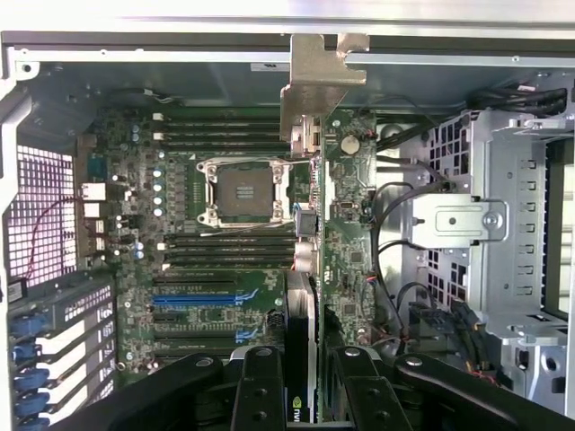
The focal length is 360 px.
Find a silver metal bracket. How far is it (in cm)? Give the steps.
Position in the image: (447, 220)
Opposite edges: (411, 221), (506, 221)
Size in pixels = 506 - 411 = 95 px
Actual size ≈ 8.6 cm
Depth = focal length * actual size / size in pixels = 360 * 8.6 / 95 = 32.6 cm
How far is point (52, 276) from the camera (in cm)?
30.5
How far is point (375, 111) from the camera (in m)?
0.384
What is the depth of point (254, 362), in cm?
10.0
